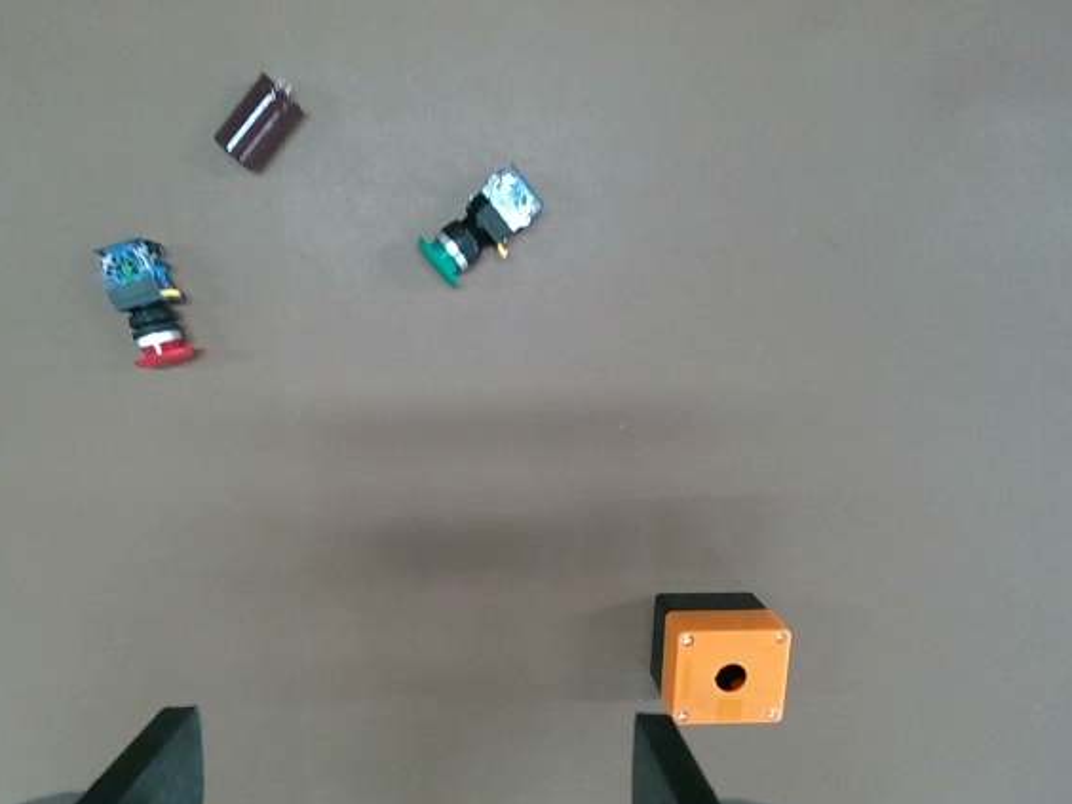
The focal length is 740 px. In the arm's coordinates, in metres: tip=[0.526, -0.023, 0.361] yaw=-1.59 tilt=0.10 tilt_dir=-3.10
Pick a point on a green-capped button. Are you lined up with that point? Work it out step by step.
Green-capped button: at (478, 227)
Spot straight below the gripper: (448, 435)
Offset right in the image ≈ 0.021 m
Offset up in the image ≈ 0.138 m
Image right, in the arm's axes = (cos(yaw), sin(yaw)) = (cos(-1.59), sin(-1.59)) = (-0.019, -1.000)
Image up, in the arm's axes = (-sin(yaw), cos(yaw)) = (1.000, -0.019)
Move = offset right · image right + offset up · image up = 0.021 · (-0.019, -1.000) + 0.138 · (1.000, -0.019) = (0.138, -0.024) m
New position = tip + move = (0.526, -0.023) + (0.138, -0.024) = (0.664, -0.047) m
Distance to move = √(0.138² + (-0.024)²) = 0.140 m
Lined up (within 0.02 m)? 0.140 ≥ 0.02, so no
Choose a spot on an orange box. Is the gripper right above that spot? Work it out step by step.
Orange box: at (723, 656)
Spot straight below the gripper: (448, 435)
Offset right in the image ≈ 0.186 m
Offset up in the image ≈ -0.146 m
Image right, in the arm's axes = (cos(yaw), sin(yaw)) = (cos(-1.59), sin(-1.59)) = (-0.019, -1.000)
Image up, in the arm's axes = (-sin(yaw), cos(yaw)) = (1.000, -0.019)
Move = offset right · image right + offset up · image up = 0.186 · (-0.019, -1.000) + (-0.146) · (1.000, -0.019) = (-0.150, -0.183) m
New position = tip + move = (0.526, -0.023) + (-0.150, -0.183) = (0.376, -0.206) m
Distance to move = √((-0.150)² + (-0.183)²) = 0.237 m
Lined up (within 0.02 m)? 0.237 ≥ 0.02, so no
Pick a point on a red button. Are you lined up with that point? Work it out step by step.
Red button: at (149, 303)
Spot straight below the gripper: (448, 435)
Offset right in the image ≈ -0.190 m
Offset up in the image ≈ 0.094 m
Image right, in the arm's axes = (cos(yaw), sin(yaw)) = (cos(-1.59), sin(-1.59)) = (-0.019, -1.000)
Image up, in the arm's axes = (-sin(yaw), cos(yaw)) = (1.000, -0.019)
Move = offset right · image right + offset up · image up = -0.190 · (-0.019, -1.000) + 0.094 · (1.000, -0.019) = (0.098, 0.188) m
New position = tip + move = (0.526, -0.023) + (0.098, 0.188) = (0.624, 0.165) m
Distance to move = √(0.098² + 0.188²) = 0.212 m
Lined up (within 0.02 m)? 0.212 ≥ 0.02, so no
